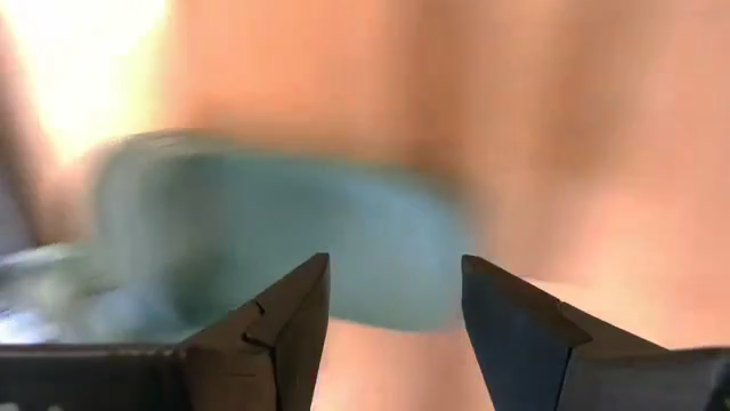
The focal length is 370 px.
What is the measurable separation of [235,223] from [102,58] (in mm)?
140

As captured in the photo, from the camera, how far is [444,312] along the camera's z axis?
0.212 m

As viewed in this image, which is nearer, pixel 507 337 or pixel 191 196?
pixel 507 337

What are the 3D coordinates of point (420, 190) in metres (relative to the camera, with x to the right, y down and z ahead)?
(0.027, -0.010, 0.191)

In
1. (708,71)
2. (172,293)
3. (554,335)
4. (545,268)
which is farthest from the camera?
(172,293)

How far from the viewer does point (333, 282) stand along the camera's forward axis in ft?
0.763

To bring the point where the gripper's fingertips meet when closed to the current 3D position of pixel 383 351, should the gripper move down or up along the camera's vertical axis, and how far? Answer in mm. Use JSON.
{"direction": "down", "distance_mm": 73}

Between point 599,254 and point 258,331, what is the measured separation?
0.165 m

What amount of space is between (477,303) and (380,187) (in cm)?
11.4

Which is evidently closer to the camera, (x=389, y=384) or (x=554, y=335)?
(x=554, y=335)

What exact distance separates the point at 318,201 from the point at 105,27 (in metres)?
0.177

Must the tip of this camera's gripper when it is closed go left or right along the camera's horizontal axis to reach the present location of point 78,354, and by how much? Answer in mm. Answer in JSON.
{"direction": "left", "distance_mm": 37}

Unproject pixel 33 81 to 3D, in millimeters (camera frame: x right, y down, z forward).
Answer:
(-250, -95, 274)

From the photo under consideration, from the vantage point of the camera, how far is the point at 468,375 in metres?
0.221

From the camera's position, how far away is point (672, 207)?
151 mm

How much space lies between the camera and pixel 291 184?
21.8 centimetres

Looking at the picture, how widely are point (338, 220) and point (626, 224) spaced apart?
0.466 feet

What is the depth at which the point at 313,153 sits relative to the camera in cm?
20.7

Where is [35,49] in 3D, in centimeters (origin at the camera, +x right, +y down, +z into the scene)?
(-23.6, -11.3, 26.1)

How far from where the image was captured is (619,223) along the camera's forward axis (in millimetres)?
161

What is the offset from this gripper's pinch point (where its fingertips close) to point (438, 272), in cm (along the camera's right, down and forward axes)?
(2.9, 1.6, 9.4)

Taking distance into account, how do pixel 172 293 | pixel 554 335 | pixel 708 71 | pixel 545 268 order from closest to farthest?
pixel 554 335 → pixel 708 71 → pixel 545 268 → pixel 172 293

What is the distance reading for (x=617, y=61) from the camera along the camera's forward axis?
141 mm

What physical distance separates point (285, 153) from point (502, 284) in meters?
0.159

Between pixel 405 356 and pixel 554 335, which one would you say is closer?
pixel 554 335

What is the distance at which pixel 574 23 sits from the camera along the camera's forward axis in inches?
5.60

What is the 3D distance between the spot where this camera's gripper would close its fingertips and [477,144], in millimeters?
90
